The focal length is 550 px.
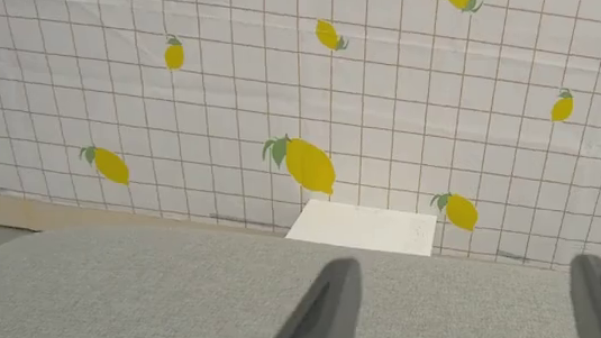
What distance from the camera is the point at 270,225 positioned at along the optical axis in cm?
101.0

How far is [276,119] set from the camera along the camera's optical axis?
3.040 ft

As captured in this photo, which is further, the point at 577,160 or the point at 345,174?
the point at 345,174

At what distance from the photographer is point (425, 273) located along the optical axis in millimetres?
388

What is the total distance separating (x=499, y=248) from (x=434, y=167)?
18.5cm

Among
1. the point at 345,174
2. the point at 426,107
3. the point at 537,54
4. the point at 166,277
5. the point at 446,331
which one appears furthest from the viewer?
the point at 345,174

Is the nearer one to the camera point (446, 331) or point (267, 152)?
point (446, 331)

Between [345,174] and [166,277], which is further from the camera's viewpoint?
[345,174]

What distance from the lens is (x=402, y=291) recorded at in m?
0.364

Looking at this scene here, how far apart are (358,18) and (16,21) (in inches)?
20.85

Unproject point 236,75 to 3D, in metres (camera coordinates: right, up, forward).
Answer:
(-0.093, 0.142, 0.916)

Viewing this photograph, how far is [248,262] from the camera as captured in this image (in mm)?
408

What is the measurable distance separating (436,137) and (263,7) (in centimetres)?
31.5

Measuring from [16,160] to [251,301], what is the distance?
2.889ft

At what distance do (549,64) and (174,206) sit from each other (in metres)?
0.684

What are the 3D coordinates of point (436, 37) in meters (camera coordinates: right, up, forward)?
(0.195, 0.194, 0.803)

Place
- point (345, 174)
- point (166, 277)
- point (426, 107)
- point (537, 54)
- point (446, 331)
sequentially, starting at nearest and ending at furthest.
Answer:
point (446, 331) < point (166, 277) < point (537, 54) < point (426, 107) < point (345, 174)

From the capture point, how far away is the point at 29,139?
108.1cm

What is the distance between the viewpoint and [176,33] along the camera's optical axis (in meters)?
0.917

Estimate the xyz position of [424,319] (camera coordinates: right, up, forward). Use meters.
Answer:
(0.075, -0.093, 0.330)

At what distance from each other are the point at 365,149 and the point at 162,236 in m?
0.500

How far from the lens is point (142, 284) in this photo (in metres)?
0.389

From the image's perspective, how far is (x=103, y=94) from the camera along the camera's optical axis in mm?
997
